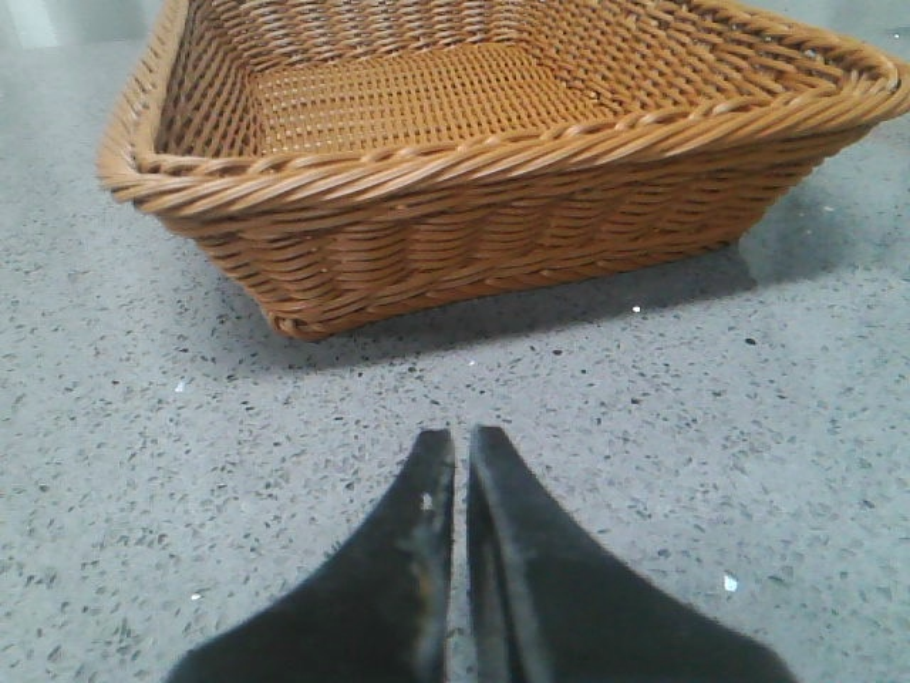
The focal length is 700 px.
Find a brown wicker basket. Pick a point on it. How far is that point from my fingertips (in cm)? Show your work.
Where the fingertips would meet: pixel (453, 512), depth ≈ 11.6 cm
Brown wicker basket: pixel (484, 158), depth ≈ 17.3 cm
Ahead = object depth - fingertip depth = 17.3 - 11.6 = 5.7 cm
Right of the fingertips ≈ 0.7 cm
Down from the fingertips ≈ -7.1 cm
Straight-line distance = sqrt(ahead^2 + right^2 + down^2) = sqrt(5.7^2 + 0.7^2 + (-7.1)^2) = 9.1 cm
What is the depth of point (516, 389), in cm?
20.0
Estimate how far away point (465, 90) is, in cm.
38.4
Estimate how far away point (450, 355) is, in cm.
21.4
